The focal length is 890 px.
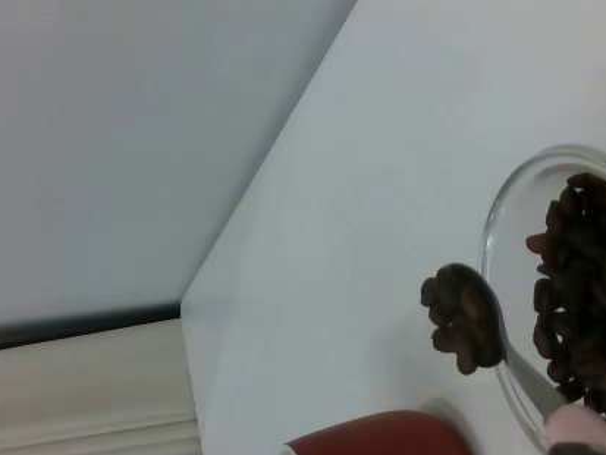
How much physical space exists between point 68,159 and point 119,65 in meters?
0.133

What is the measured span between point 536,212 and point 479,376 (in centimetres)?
19.1

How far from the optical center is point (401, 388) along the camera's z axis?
1.662 feet

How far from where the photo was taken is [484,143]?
40.2cm

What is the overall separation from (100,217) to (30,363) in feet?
0.927

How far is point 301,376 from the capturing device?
0.675 metres

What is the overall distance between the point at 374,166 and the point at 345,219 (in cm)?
5.7

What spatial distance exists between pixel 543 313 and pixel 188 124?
44.4 centimetres

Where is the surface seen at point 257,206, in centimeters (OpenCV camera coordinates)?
(-3.8, -1.8, 73.7)

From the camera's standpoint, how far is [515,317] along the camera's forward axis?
10.27 inches

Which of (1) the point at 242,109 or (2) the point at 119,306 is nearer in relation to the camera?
(1) the point at 242,109

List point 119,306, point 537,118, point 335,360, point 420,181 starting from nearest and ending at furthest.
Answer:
point 537,118 < point 420,181 < point 335,360 < point 119,306

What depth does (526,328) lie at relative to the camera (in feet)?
0.854

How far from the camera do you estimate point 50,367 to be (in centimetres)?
99.5

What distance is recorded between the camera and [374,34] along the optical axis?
50.3cm

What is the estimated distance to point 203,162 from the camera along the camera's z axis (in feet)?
2.370

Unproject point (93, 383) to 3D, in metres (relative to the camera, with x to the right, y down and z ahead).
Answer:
(-0.238, 0.177, 1.004)

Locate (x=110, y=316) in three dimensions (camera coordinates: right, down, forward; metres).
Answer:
(-0.234, 0.108, 1.080)

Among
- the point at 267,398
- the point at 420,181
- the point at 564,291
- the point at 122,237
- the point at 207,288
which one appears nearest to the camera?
the point at 564,291

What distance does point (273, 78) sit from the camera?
620 millimetres

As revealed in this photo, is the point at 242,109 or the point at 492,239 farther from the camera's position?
the point at 242,109

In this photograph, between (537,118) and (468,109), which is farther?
(468,109)

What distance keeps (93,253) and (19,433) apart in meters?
0.239
